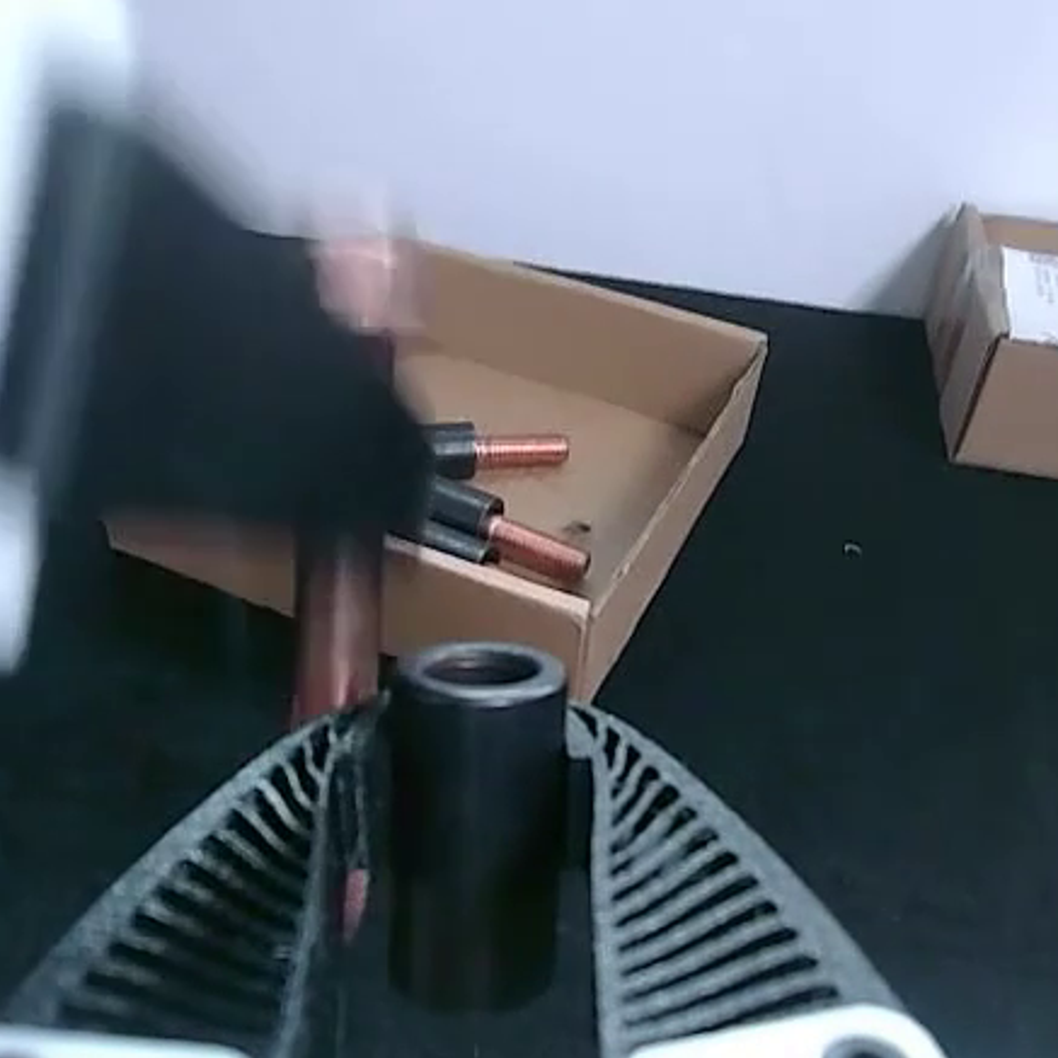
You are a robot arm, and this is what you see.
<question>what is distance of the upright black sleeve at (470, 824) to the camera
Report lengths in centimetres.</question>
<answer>It's 12.3 centimetres away.</answer>
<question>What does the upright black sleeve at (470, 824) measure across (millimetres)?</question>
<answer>About 21 millimetres, judging by the image.</answer>
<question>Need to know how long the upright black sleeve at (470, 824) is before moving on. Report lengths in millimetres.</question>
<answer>Probably 44 millimetres.</answer>
